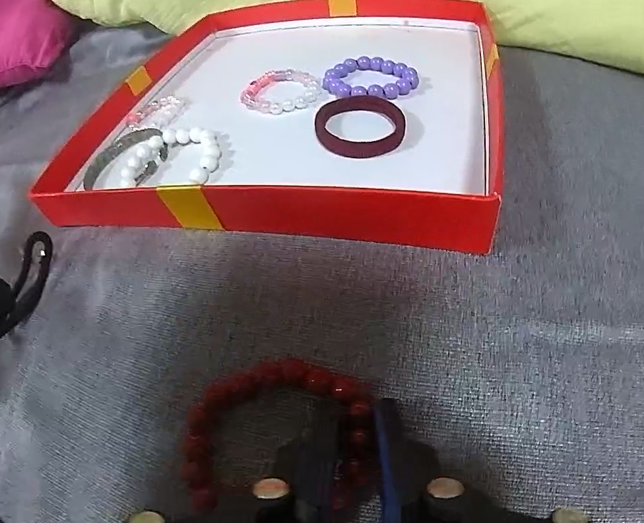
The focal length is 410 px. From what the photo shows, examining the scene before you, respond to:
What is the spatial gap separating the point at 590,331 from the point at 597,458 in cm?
4.8

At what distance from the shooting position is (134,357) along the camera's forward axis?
0.484 feet

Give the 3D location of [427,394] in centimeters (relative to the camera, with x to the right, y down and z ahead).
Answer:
(3.3, 4.2, 12.1)

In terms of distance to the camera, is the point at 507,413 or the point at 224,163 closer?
the point at 507,413

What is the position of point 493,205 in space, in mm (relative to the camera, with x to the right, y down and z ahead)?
(58, -20, 130)

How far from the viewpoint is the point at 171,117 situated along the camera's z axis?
0.261 meters

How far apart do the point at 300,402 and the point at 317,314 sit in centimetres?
3.4

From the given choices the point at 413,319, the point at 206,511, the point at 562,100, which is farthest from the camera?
the point at 562,100

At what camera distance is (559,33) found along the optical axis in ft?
0.854

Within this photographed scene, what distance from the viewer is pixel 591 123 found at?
0.208 m

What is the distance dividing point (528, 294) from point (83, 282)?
203mm

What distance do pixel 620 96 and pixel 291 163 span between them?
0.854 ft

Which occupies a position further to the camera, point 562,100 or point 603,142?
point 562,100

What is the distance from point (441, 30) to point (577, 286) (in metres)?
0.263

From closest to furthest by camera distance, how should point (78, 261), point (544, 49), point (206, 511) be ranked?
point (206, 511) < point (78, 261) < point (544, 49)

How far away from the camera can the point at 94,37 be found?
0.444 metres

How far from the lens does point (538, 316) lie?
131 mm

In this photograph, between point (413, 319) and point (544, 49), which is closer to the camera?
point (413, 319)

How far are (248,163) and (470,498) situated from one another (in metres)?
0.184

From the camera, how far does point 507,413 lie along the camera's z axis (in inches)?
4.41

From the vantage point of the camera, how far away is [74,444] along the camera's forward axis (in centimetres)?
12.7

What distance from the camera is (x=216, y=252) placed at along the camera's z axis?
0.574 feet

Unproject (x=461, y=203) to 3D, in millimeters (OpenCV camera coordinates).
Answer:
(48, -21, 134)
